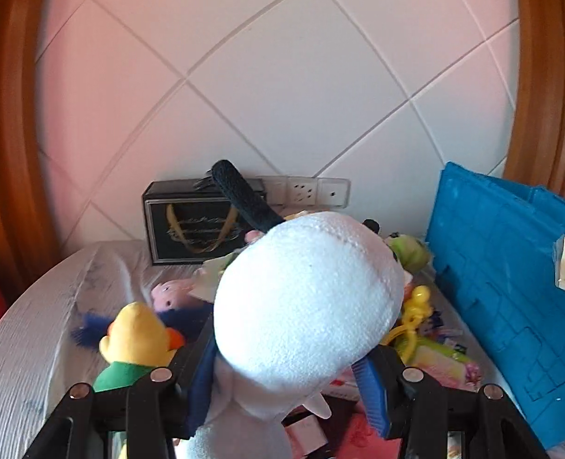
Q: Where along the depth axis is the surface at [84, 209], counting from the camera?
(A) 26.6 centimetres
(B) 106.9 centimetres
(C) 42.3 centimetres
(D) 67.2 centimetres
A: (D) 67.2 centimetres
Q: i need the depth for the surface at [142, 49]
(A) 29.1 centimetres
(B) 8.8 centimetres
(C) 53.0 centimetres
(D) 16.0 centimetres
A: (C) 53.0 centimetres
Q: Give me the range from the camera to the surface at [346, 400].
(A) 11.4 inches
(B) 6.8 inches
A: (A) 11.4 inches
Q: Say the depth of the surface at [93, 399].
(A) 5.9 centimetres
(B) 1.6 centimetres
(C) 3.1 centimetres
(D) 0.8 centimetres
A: (A) 5.9 centimetres
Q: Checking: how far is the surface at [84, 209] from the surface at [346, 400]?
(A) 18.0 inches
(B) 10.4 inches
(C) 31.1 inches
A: (C) 31.1 inches
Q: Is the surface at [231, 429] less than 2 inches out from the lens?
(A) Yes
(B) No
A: (B) No
